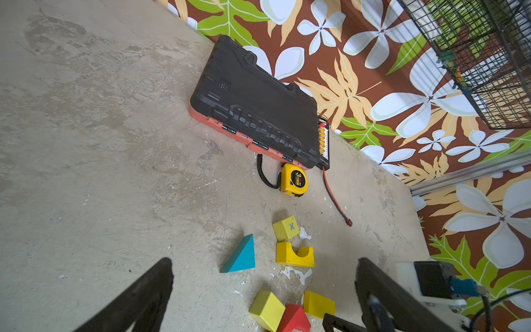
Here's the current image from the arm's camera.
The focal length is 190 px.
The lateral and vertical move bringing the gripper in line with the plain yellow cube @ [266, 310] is 0.2 inches to the right and 6.8 inches down.
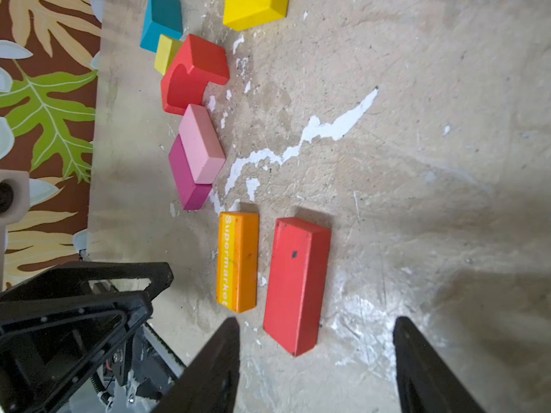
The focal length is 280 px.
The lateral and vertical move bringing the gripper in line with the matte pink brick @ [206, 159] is 3.2 inches to the left and 0.0 inches up.
